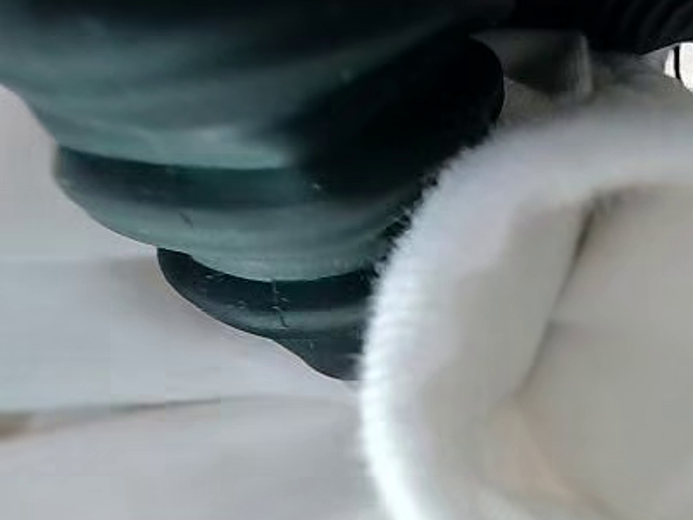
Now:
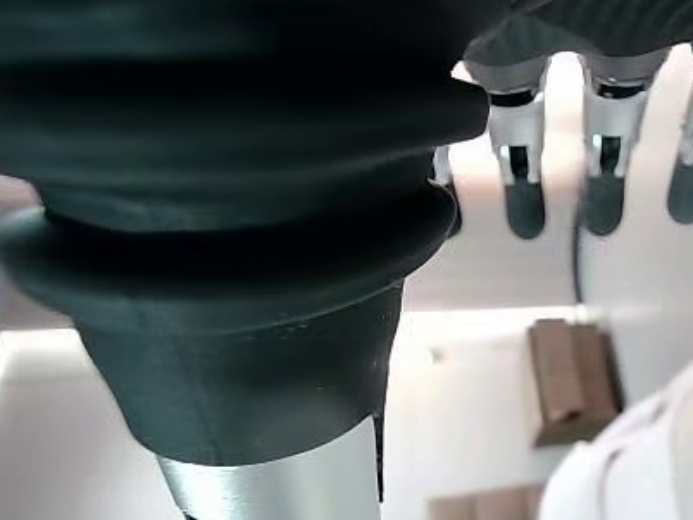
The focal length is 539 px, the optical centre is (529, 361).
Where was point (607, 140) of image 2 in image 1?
moved
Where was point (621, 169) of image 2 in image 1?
moved
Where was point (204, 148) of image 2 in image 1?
on the gripper
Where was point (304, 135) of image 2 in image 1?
on the gripper
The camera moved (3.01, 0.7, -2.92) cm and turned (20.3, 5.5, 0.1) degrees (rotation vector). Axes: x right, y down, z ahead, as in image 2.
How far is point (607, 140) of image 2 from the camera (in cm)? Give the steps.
Match in image 1: it moved, so can't triangulate
Estimated depth ≈ 16.0 cm
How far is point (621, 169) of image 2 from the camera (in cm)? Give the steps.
Match in image 1: it moved, so can't triangulate
Estimated depth ≈ 17.2 cm
